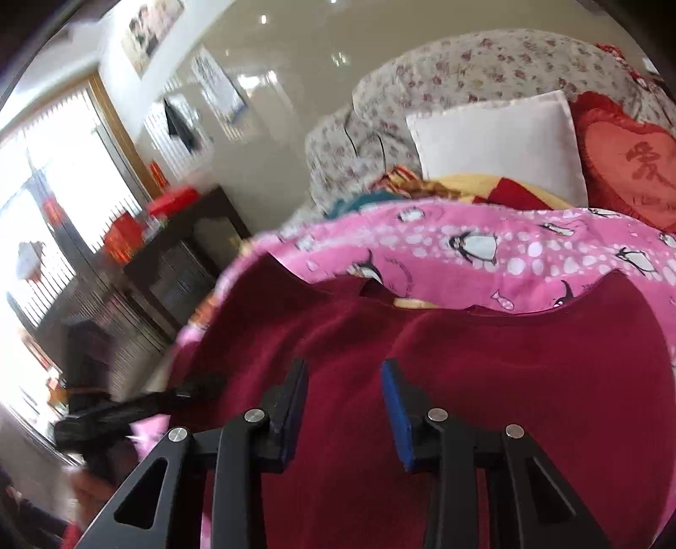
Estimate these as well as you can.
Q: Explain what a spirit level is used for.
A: It is used to check whether a surface is perfectly horizontal or vertical.
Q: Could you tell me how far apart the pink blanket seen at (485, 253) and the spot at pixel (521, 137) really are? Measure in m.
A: ~0.369 m.
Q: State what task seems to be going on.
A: A dark red garment is being handled with grippers, perhaps to fold it or hang it up.
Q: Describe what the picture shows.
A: Black gripper jaws are in front of a dark red garment, with a pink penguin-print blanket, a white pillow and a red cushion behind it, and another gripper at the left.
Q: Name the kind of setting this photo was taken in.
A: A room in a home
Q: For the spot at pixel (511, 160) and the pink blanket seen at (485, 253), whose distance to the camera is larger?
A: The spot at pixel (511, 160).
